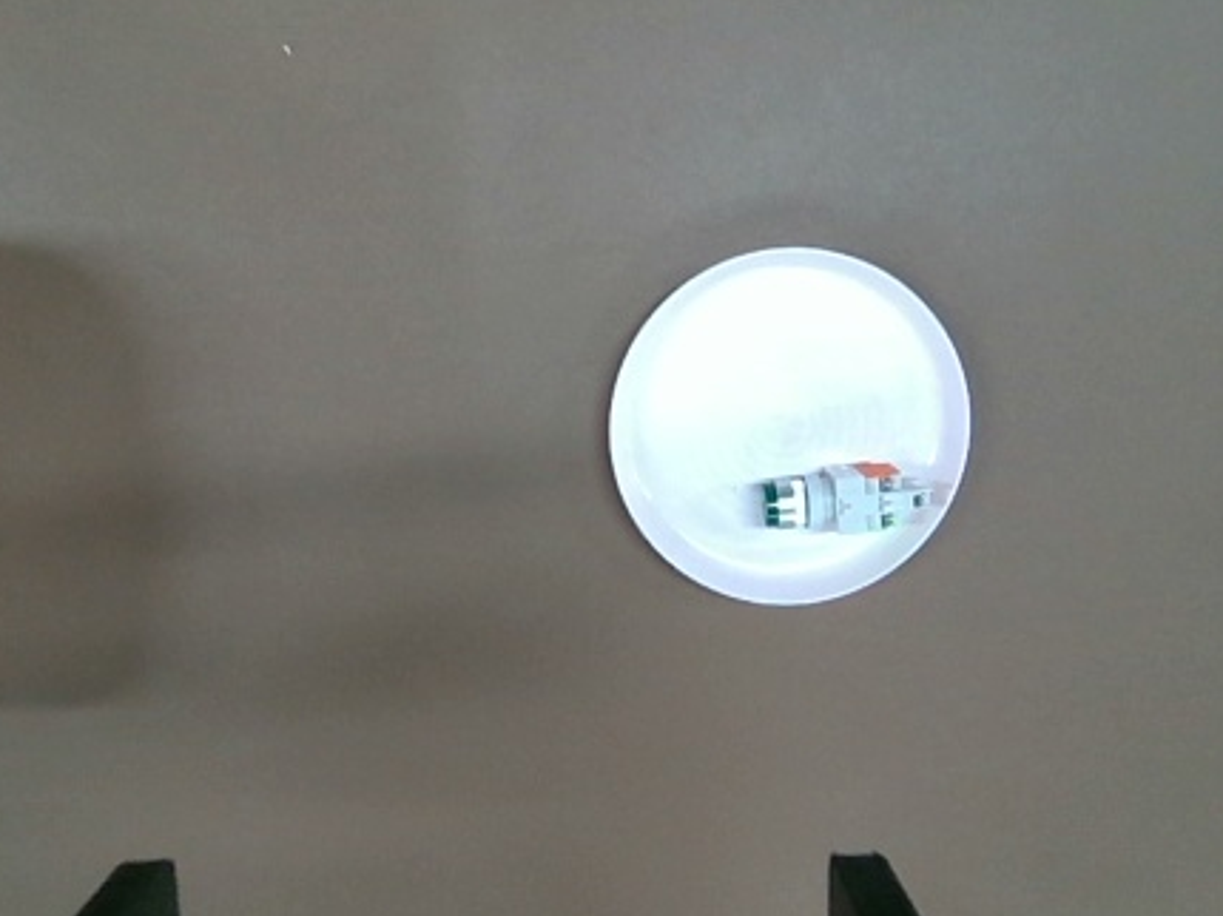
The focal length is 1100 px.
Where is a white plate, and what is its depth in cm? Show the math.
Position in the image: (789, 359)
Opposite edges: (610, 426), (968, 426)
Span in pixels = 968 − 610 = 358 px
Physical span ≈ 18.6 cm
Depth = focal length × physical span ÷ span in pixels = 1100 × 18.6 ÷ 358 = 57.2 cm
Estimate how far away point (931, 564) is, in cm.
59.4
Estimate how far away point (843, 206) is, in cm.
56.4
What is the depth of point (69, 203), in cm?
57.1
